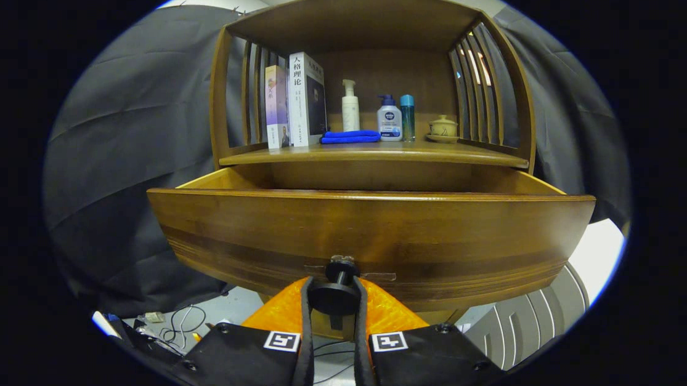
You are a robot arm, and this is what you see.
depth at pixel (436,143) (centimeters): 44.6
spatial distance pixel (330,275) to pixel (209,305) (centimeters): 106.7
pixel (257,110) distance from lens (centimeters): 42.3
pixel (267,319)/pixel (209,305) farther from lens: pixel (209,305)
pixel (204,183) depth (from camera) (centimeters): 27.1
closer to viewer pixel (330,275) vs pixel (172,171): pixel (330,275)
